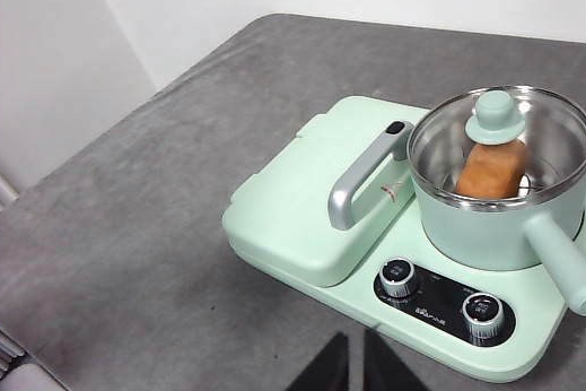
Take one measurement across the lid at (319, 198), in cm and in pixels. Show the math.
Actual size ≈ 25.8 cm
Edges: (263, 268), (397, 104)
Size in the image = √((397 - 263)² + (268 - 104)²) = 212 px
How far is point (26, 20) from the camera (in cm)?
127.5
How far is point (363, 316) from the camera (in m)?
0.481
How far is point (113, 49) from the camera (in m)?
1.484
